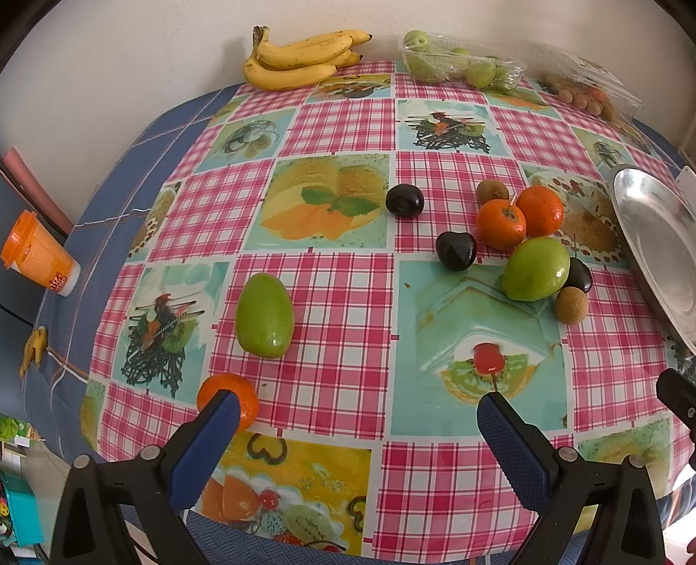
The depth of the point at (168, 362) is 185 millimetres.
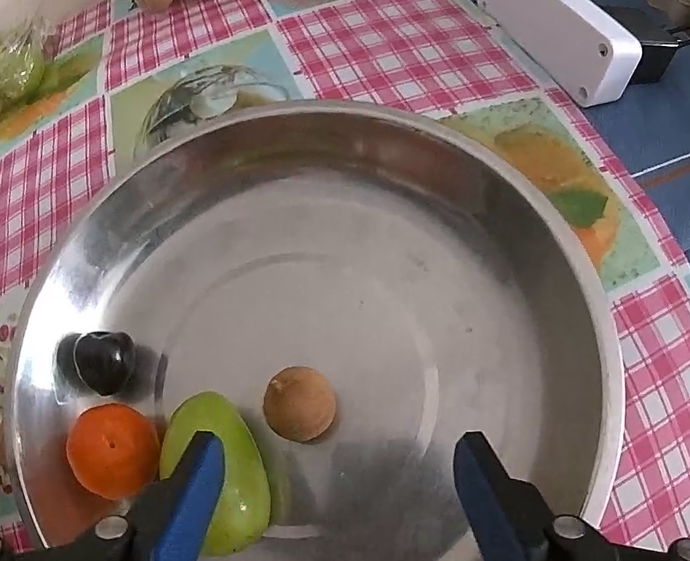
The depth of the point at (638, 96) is 221 millimetres.
